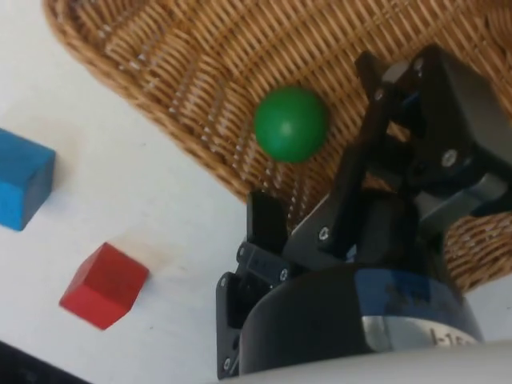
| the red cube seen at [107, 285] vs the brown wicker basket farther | The red cube. |
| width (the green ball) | 4.2 centimetres. |
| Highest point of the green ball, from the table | 5.6 centimetres. |
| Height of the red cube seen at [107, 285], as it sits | 5.1 centimetres. |
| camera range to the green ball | 26.8 centimetres. |
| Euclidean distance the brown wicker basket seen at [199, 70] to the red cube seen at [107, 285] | 22.2 centimetres. |
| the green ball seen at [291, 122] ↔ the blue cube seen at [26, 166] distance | 20.9 centimetres. |
